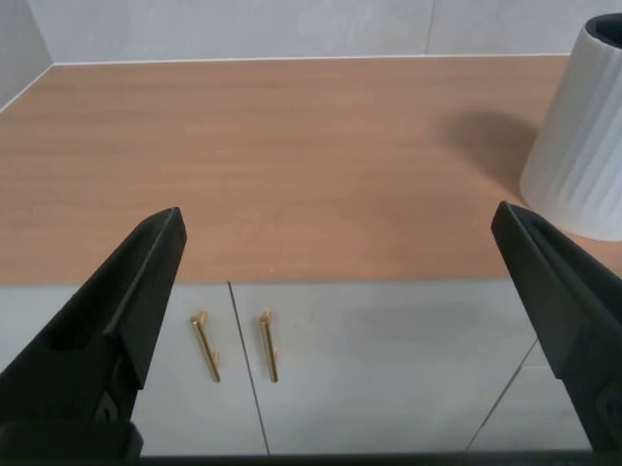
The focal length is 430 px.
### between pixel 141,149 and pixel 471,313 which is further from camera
pixel 141,149

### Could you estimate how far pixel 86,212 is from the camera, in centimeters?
51.2

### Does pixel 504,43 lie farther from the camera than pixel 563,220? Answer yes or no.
yes

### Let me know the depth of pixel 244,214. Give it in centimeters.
50.7

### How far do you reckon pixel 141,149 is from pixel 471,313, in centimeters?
50.8

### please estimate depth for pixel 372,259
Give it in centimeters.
45.1

